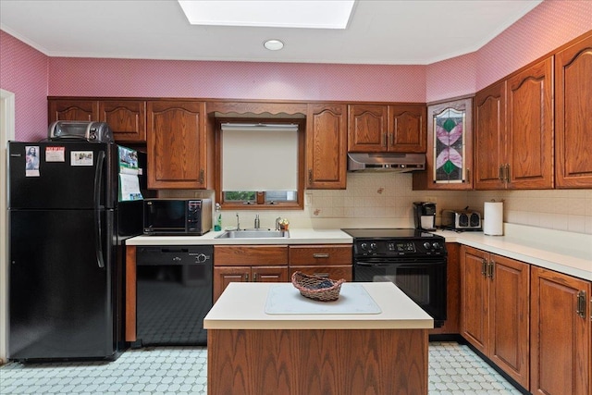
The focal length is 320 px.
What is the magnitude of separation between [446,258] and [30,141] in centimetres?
355

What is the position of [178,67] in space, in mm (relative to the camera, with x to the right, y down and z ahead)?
(-1063, -1185, 2889)

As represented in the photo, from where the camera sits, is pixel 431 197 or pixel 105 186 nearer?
pixel 105 186

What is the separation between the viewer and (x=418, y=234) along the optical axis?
2.80 metres

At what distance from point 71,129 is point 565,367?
3591 millimetres

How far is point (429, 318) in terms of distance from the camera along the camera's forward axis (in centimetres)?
107

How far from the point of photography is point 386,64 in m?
2.97

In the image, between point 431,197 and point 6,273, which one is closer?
point 6,273

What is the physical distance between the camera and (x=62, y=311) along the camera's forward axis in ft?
7.68

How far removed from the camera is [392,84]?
9.76 ft

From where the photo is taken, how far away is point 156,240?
101 inches

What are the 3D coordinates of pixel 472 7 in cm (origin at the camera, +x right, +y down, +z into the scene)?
(119, -129, 215)

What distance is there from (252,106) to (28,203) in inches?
73.9

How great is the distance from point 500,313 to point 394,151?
5.00ft

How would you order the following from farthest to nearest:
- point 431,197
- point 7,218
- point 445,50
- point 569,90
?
point 431,197
point 445,50
point 7,218
point 569,90

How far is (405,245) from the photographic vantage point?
8.72ft

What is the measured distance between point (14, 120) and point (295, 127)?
7.58ft

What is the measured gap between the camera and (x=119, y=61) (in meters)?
2.85

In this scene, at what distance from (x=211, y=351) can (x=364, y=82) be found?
2.63 meters

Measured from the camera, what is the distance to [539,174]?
2033mm

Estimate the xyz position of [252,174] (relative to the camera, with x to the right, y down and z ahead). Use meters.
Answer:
(-0.45, -0.24, 3.28)

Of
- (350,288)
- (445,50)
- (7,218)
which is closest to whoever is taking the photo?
(350,288)
